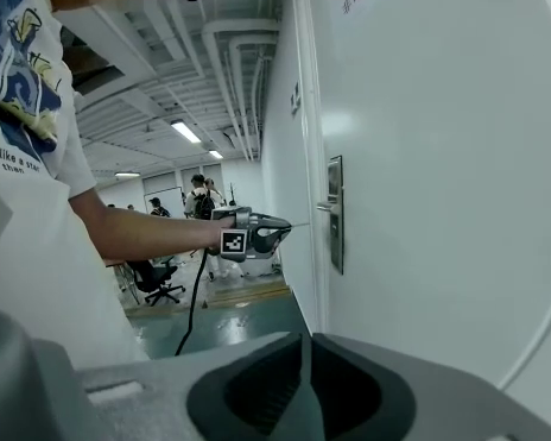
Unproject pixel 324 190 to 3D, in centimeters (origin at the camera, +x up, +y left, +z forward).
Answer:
(9.8, -15.6, 56.4)

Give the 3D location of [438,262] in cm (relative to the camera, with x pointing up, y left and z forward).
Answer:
(-4.8, -20.7, 16.9)

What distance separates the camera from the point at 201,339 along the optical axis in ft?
4.07

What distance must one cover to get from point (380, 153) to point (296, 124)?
0.64 m

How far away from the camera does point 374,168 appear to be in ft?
0.98

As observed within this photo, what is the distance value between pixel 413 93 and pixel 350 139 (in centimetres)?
19.6

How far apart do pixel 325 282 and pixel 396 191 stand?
1.606ft

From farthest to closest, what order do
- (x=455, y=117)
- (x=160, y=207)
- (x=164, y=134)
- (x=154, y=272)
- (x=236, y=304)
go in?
(x=160, y=207), (x=164, y=134), (x=154, y=272), (x=236, y=304), (x=455, y=117)

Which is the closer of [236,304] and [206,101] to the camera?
[236,304]

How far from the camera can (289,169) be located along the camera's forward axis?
1.11 metres

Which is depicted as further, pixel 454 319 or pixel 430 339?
pixel 430 339

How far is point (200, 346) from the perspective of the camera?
115.8 cm

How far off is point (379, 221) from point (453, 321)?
208 mm

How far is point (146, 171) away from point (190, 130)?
2.45 meters

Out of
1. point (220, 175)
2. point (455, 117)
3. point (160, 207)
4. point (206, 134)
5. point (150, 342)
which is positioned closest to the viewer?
point (455, 117)

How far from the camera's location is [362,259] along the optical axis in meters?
0.37

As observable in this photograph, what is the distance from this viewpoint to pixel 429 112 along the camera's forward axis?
0.526ft

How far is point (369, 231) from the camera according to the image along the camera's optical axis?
338mm

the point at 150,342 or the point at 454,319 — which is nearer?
the point at 454,319

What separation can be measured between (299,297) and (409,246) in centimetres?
123.0

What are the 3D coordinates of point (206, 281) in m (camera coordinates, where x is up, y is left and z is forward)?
(-0.870, 1.050, 2.546)

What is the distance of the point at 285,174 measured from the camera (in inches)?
49.58

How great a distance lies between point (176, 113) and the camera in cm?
245.8
